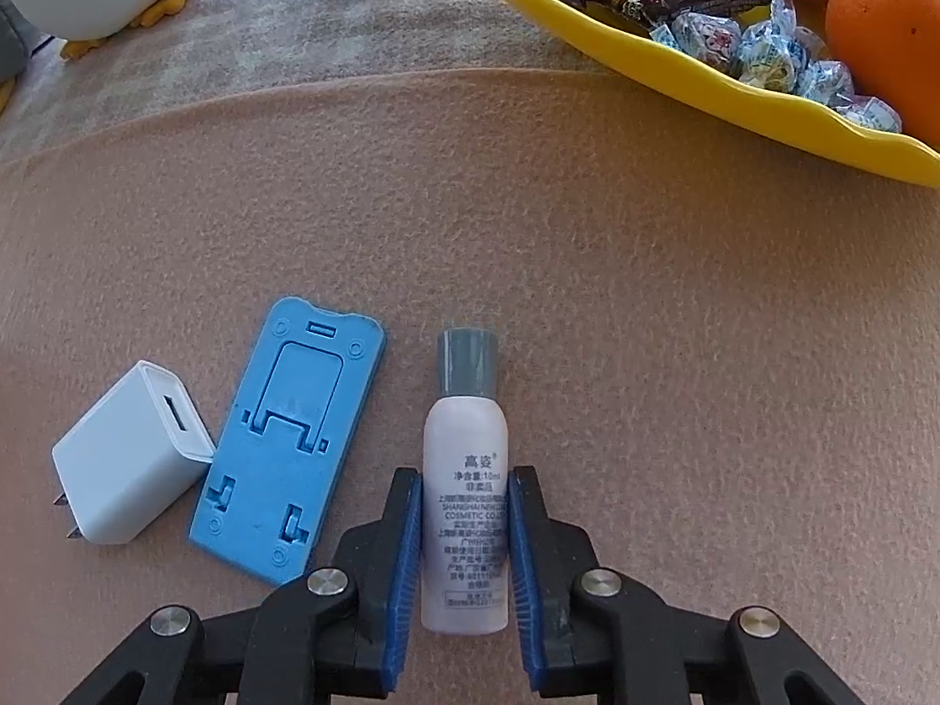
- closer to viewer the blue phone stand vs the small bottle: the small bottle
- estimated depth of the white charger: 0.118 m
- width of the small bottle: 0.018 m
